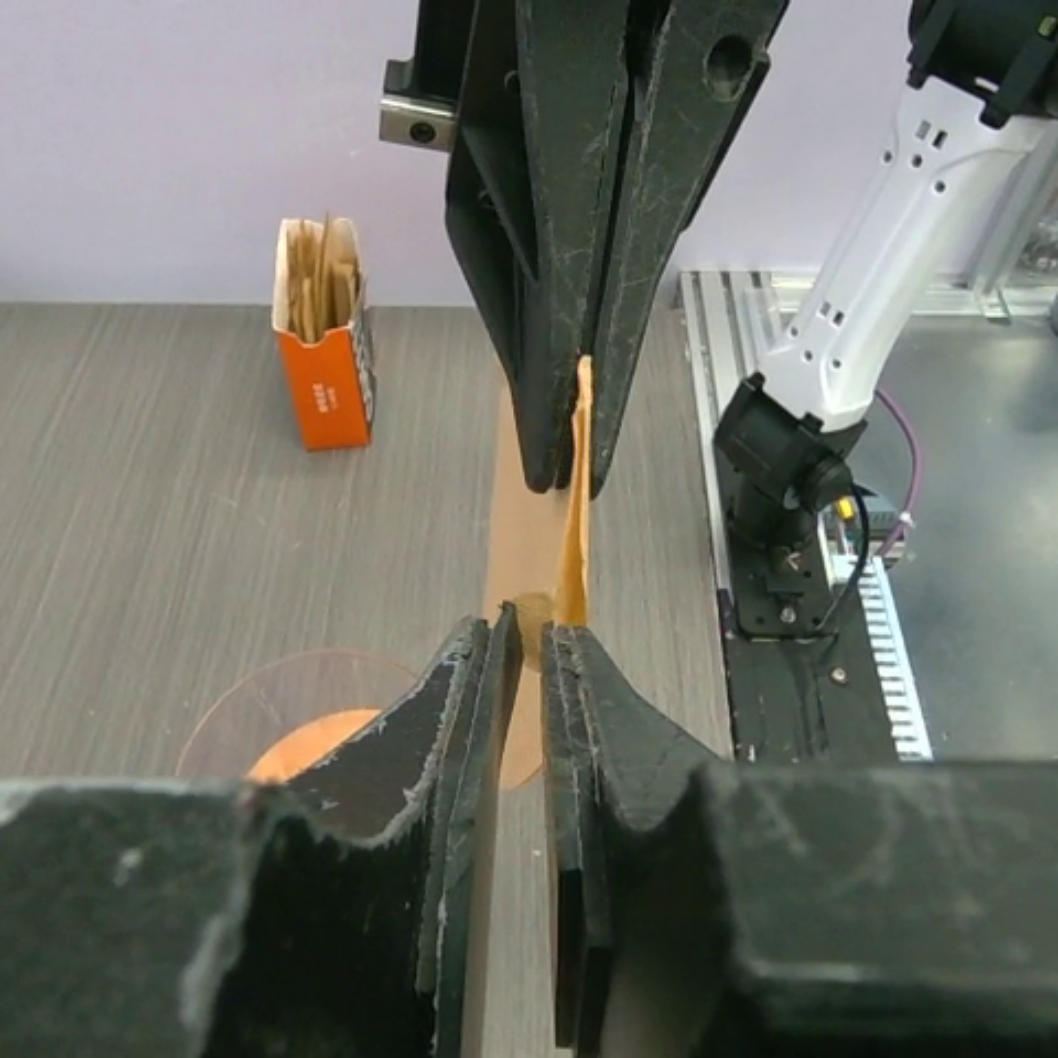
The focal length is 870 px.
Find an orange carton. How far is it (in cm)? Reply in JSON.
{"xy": [318, 292], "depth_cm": 65.2}
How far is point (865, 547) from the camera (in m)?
0.64
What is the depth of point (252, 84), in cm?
71.2
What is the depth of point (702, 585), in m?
0.65
